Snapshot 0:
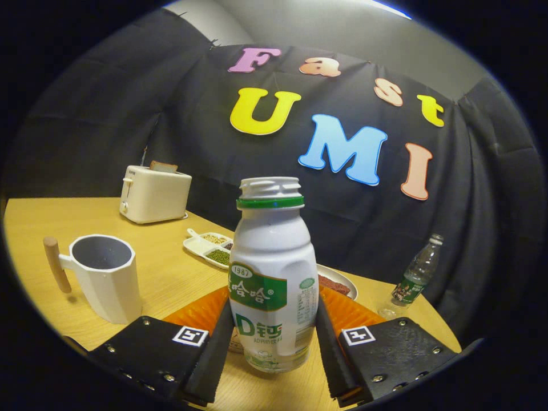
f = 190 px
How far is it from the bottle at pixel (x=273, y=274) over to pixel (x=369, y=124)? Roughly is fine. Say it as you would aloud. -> eighty-one centimetres
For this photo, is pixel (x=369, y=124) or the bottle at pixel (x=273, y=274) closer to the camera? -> the bottle at pixel (x=273, y=274)
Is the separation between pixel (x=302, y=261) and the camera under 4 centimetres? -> no
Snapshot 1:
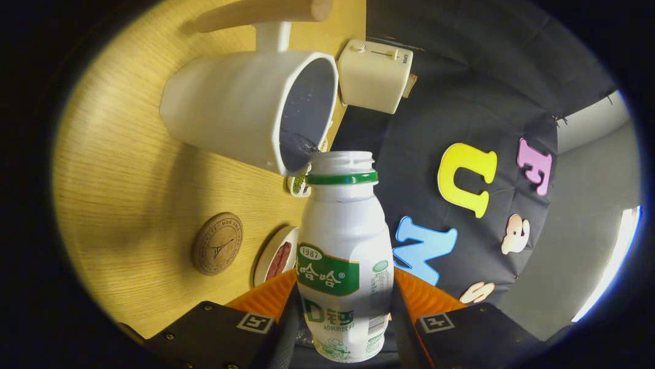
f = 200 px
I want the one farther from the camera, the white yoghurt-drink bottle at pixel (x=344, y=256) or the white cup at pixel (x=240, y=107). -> the white yoghurt-drink bottle
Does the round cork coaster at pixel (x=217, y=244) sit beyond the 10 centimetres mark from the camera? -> yes
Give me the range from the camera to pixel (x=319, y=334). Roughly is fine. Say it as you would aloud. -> ten centimetres
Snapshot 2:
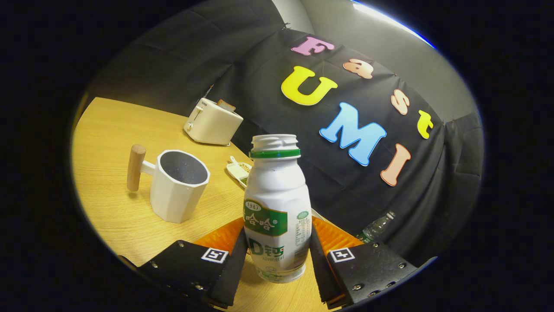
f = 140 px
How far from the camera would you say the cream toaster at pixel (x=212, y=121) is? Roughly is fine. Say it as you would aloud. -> forty-four centimetres
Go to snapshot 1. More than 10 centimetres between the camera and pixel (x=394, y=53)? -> yes
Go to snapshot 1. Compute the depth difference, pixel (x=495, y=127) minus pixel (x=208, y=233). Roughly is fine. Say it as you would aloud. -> forty-three centimetres
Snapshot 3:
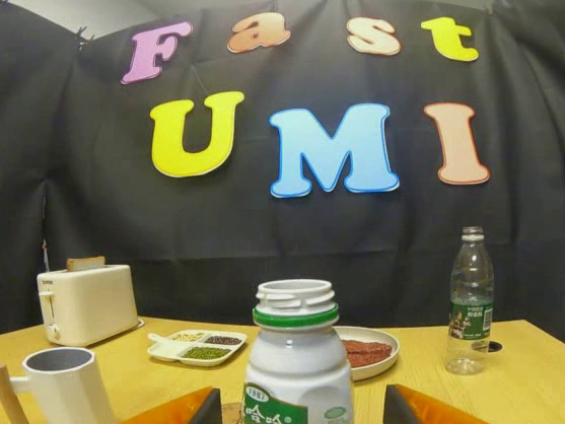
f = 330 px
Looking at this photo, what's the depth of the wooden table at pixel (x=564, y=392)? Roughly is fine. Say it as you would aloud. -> twenty-three centimetres
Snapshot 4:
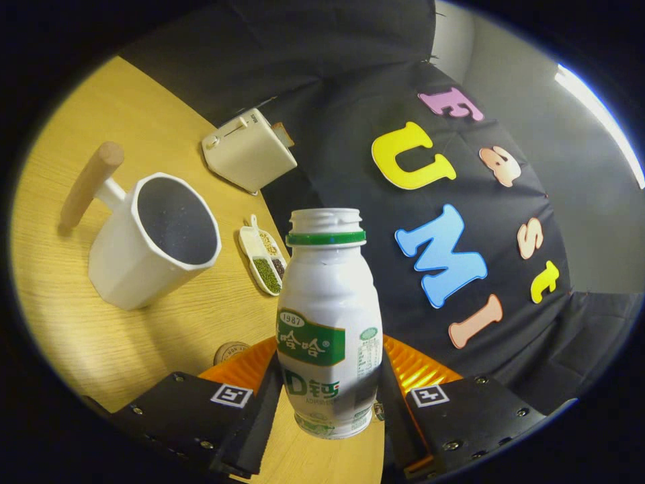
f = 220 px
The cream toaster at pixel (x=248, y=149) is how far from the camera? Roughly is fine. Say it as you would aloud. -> thirty-nine centimetres
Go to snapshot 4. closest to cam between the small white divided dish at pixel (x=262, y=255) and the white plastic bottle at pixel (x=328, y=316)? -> the white plastic bottle
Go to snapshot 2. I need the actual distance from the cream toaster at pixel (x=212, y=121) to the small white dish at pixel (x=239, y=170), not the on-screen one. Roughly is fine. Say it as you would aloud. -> twenty-two centimetres
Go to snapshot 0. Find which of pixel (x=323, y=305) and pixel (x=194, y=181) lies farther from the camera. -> pixel (x=194, y=181)
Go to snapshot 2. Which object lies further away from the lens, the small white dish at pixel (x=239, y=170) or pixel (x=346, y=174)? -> pixel (x=346, y=174)
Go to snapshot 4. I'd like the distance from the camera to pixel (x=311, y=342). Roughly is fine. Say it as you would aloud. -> nine centimetres
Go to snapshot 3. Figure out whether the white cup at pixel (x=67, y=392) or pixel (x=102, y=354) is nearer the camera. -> the white cup at pixel (x=67, y=392)
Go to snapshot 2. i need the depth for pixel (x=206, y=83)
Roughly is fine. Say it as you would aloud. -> seventy-three centimetres
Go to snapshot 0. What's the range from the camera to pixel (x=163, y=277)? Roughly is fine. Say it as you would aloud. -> twenty-five centimetres
